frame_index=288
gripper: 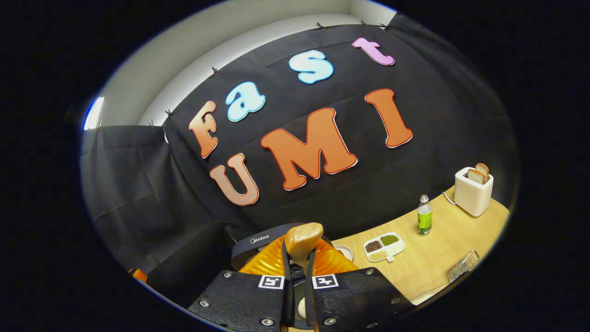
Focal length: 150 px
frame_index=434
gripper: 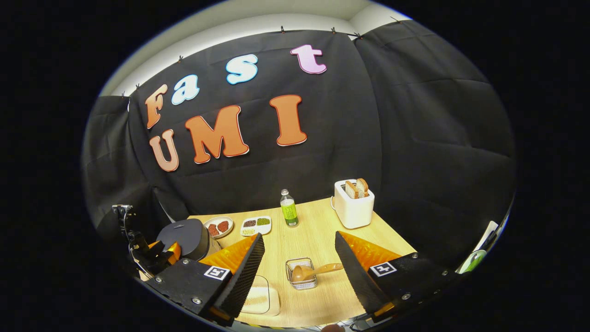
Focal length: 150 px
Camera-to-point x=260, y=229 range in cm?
63.6cm
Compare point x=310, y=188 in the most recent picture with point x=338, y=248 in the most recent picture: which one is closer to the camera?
point x=338, y=248 in the most recent picture
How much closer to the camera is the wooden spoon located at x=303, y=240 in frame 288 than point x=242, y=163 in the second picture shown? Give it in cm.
70.1cm
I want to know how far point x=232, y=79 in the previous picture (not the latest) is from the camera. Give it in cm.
65.8cm
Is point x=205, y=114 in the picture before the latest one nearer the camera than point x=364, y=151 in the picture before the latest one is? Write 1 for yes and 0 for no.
0
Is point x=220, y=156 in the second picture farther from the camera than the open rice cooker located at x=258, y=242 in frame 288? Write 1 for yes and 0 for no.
1
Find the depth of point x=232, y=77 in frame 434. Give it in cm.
64.3cm
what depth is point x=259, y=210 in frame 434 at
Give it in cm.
84.7cm
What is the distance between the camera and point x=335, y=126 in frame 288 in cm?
60.3cm
